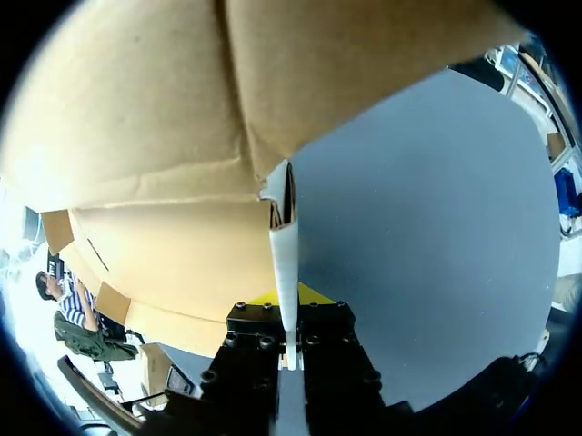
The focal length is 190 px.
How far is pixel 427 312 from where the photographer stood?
5.41 inches

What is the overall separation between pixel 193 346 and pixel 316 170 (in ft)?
0.731

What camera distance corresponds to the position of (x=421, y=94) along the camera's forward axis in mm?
198

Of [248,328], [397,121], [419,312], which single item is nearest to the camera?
[248,328]

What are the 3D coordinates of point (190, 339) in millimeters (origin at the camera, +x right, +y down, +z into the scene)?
(-86, 101, 120)

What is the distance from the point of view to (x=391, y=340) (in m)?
0.143

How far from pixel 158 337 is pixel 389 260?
0.232 metres

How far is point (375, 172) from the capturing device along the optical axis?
0.196 meters

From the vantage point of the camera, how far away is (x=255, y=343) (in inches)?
2.49

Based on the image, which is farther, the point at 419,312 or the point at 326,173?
the point at 326,173

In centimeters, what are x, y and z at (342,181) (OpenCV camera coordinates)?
(5.5, -4.2, 20.7)

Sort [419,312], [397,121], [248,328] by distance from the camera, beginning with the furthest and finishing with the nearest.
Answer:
[397,121] → [419,312] → [248,328]

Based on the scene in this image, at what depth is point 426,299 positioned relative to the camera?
14.2cm

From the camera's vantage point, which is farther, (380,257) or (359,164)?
(359,164)

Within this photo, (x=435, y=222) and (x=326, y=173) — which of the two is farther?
(x=326, y=173)

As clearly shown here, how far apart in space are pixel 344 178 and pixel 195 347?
223mm

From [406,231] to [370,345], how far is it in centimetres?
12.1

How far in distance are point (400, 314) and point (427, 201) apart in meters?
0.120

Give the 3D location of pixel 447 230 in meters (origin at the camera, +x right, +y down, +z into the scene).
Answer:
(0.160, 0.012, 0.151)

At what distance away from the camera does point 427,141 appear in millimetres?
181

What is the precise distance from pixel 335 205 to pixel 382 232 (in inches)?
2.27

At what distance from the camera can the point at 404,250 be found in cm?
16.4

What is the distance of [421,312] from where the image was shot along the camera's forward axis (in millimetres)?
140
